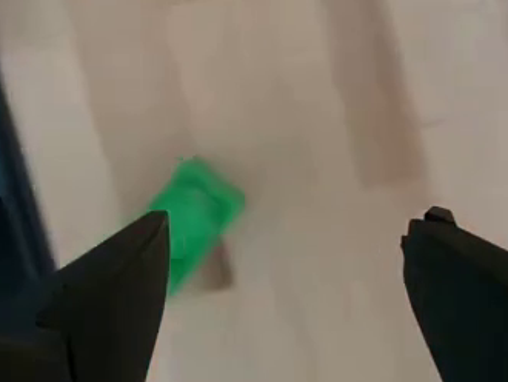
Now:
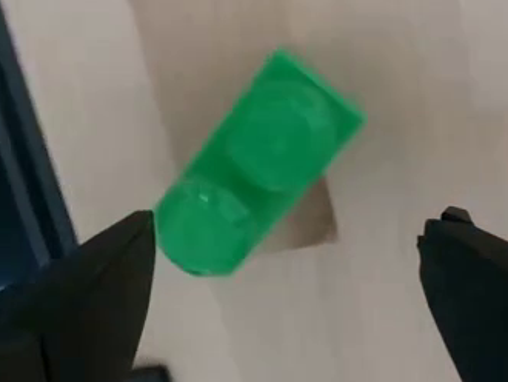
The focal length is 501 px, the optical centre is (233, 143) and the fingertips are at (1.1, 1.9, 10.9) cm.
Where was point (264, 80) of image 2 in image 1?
[180, 175]
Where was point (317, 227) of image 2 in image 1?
[221, 277]
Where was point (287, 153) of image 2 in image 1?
[197, 222]
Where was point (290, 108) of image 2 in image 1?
[198, 193]
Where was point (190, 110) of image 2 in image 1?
[132, 190]
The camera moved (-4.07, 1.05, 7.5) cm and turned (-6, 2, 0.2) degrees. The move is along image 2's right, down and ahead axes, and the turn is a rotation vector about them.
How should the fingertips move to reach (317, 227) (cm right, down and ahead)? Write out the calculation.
Match in image 1: (221, 277)
Lens distortion: small
With the camera's turn undone = (221, 277) rotated by (6, -2, -0.2) degrees = (204, 222)
Shift in x = 204 - 317 = -113 px
Pixels from centre = 204 - 233 = -29 px
Depth = (focal length * move right - pixels from centre * move ahead) / shift = (501 * (-4.07) - (-29) * 7.5) / (-113) = (-2039.07 - (-217.5)) / (-113) = -1821.57 / (-113) = 16.1 cm
Right of the camera = (x - centre x) * depth / focal length = (317 - 233) * 16.1 / 501 = 2.7 cm
Down from the camera = (y - centre y) * depth / focal length = (227 - 143) * 16.1 / 501 = 2.7 cm
From the fingertips = (right, down, depth) - fingertips = (2.7, 2.7, 16.1) - (1.1, 1.9, 10.9) = (1.6, 0.8, 5.2) cm
Between the fingers? no
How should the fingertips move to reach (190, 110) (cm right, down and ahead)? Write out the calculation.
Match in image 1: (132, 190)
Lens distortion: small
With the camera's turn undone = (132, 190) rotated by (6, -2, -0.2) degrees = (114, 138)
Shift in x = 114 - 190 = -76 px
Pixels from centre = 114 - 233 = -119 px
Depth = (focal length * move right - pixels from centre * move ahead) / shift = (501 * (-4.07) - (-119) * 7.5) / (-76) = (-2039.07 - (-892.5)) / (-76) = -1146.57 / (-76) = 15.1 cm
Right of the camera = (x - centre x) * depth / focal length = (190 - 233) * 15.1 / 501 = -1.3 cm
Down from the camera = (y - centre y) * depth / focal length = (110 - 143) * 15.1 / 501 = -1.0 cm
From the fingertips = (right, down, depth) - fingertips = (-1.3, -1.0, 15.1) - (1.1, 1.9, 10.9) = (-2.4, -2.9, 4.2) cm
Between the fingers? no
